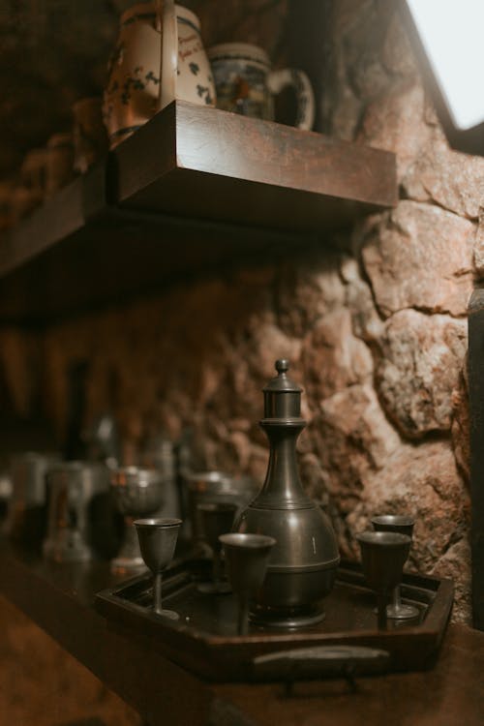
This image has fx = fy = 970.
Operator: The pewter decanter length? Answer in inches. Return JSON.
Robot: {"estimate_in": 9.8}
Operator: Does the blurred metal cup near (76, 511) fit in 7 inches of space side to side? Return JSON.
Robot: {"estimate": true}
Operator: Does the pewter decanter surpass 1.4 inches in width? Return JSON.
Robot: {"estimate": true}
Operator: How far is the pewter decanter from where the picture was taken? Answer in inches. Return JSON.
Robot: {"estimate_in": 35.4}
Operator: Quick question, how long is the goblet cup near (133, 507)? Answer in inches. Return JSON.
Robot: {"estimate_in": 4.9}
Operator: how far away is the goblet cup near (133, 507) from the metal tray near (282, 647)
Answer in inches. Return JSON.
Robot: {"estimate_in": 14.9}
